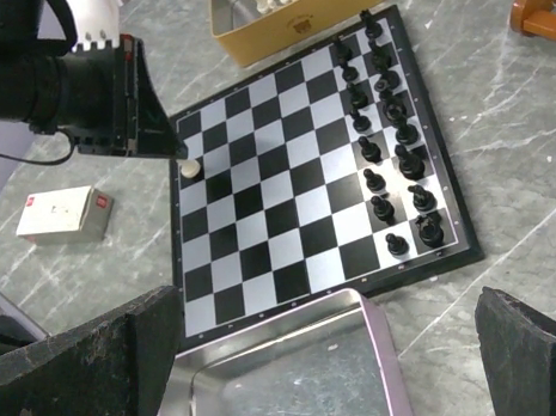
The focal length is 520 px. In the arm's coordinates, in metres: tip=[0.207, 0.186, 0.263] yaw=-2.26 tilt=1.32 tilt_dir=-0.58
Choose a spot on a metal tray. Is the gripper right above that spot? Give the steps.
Metal tray: at (287, 409)
Spot straight below the gripper: (483, 400)
Error right in the picture ≈ -0.156 m
Error up in the picture ≈ 0.000 m
Picture right, in the arm's axes = (cos(yaw), sin(yaw)) = (cos(-2.26), sin(-2.26)) = (-0.636, -0.772)
Picture up, in the arm's axes = (-sin(yaw), cos(yaw)) = (0.772, -0.636)
Move = error right · picture right + error up · picture up = -0.156 · (-0.636, -0.772) + 0.000 · (0.772, -0.636) = (0.099, 0.120) m
Target = tip + move = (0.207, 0.186) + (0.099, 0.120) = (0.306, 0.306) m
Distance to move = √(0.099² + 0.120²) = 0.156 m
Lined up (within 0.02 m)? 0.156 ≥ 0.02, so no
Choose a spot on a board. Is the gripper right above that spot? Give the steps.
Board: at (280, 233)
Spot straight below the gripper: (483, 400)
Error right in the picture ≈ -0.162 m
Error up in the picture ≈ 0.149 m
Picture right, in the arm's axes = (cos(yaw), sin(yaw)) = (cos(-2.26), sin(-2.26)) = (-0.636, -0.772)
Picture up, in the arm's axes = (-sin(yaw), cos(yaw)) = (0.772, -0.636)
Move = error right · picture right + error up · picture up = -0.162 · (-0.636, -0.772) + 0.149 · (0.772, -0.636) = (0.218, 0.030) m
Target = tip + move = (0.207, 0.186) + (0.218, 0.030) = (0.425, 0.216) m
Distance to move = √(0.218² + 0.030²) = 0.220 m
Lined up (within 0.02 m)? 0.220 ≥ 0.02, so no
